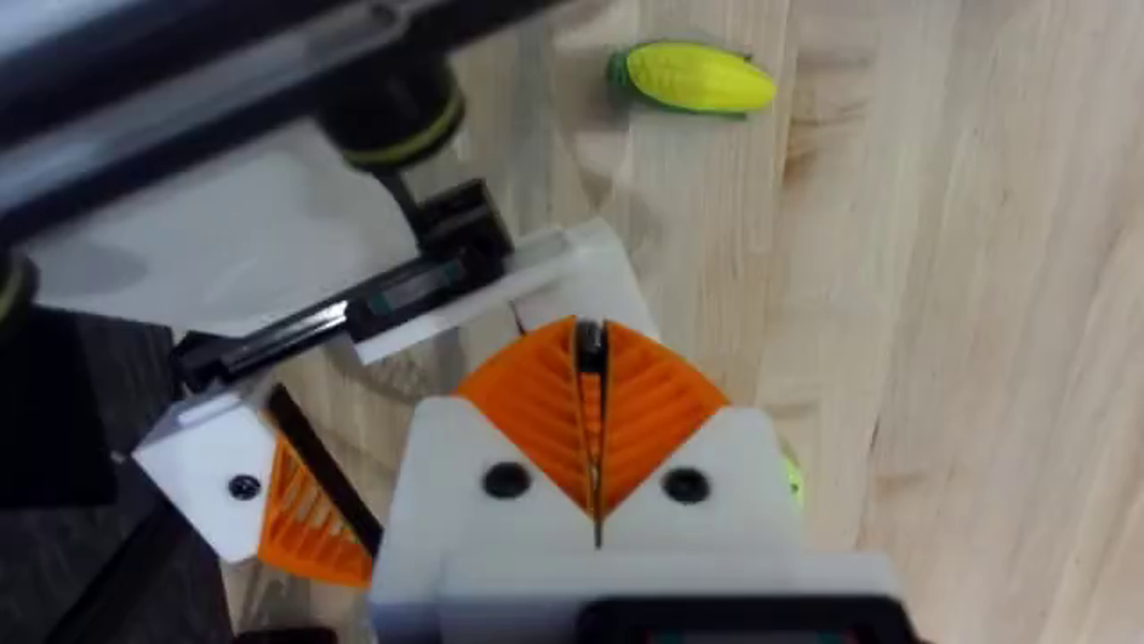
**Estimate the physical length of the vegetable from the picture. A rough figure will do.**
88 mm

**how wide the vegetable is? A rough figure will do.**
33 mm

